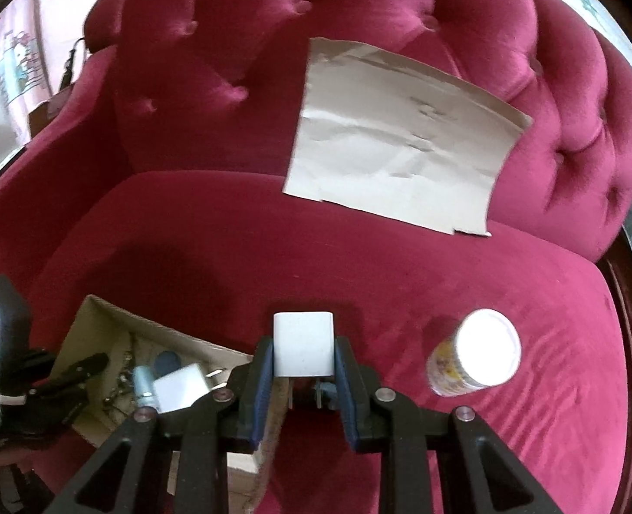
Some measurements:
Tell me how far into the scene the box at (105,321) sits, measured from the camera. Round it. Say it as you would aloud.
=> Eight inches
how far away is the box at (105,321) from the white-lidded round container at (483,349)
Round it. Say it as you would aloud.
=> Fourteen inches
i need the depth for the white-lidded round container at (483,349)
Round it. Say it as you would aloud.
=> Six inches
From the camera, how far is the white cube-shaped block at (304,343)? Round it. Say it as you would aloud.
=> Four inches
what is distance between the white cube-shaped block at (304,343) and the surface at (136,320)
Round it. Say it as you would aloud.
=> Seven inches
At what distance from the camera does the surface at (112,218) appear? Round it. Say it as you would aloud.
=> Fourteen inches
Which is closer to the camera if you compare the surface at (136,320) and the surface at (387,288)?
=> The surface at (136,320)
